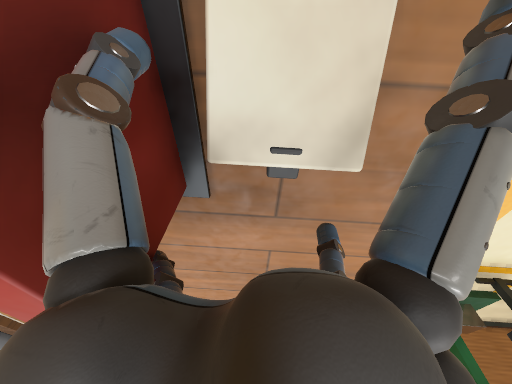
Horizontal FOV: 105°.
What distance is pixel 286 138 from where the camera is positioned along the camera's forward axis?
157 millimetres

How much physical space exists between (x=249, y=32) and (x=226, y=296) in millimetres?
585

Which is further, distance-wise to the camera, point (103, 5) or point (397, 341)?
point (103, 5)

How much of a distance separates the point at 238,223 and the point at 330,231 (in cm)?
17.2

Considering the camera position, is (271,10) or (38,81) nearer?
(38,81)

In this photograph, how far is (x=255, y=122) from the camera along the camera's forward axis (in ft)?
0.507

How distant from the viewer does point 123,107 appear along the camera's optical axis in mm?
76

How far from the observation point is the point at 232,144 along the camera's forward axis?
0.160 metres

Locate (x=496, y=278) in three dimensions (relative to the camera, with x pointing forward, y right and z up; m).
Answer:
(1.873, 2.266, -0.815)

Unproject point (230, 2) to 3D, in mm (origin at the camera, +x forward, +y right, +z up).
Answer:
(133, -17, 127)

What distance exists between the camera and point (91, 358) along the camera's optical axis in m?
0.033

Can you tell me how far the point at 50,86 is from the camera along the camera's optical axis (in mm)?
92

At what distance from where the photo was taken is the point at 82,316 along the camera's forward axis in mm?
37

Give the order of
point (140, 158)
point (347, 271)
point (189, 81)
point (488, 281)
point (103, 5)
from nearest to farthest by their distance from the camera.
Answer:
point (103, 5), point (140, 158), point (189, 81), point (347, 271), point (488, 281)

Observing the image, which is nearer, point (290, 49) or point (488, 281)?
point (290, 49)

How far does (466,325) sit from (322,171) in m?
3.105

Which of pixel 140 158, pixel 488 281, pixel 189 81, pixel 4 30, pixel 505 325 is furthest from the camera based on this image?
pixel 505 325

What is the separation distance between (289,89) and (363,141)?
0.071 m

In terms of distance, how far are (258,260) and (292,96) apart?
1.134 ft

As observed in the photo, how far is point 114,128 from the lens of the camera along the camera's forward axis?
0.224 ft

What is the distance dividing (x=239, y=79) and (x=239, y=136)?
0.133ft

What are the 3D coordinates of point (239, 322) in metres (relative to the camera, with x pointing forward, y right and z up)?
(0.031, -0.003, -0.020)

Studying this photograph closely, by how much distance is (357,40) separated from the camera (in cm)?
13.8
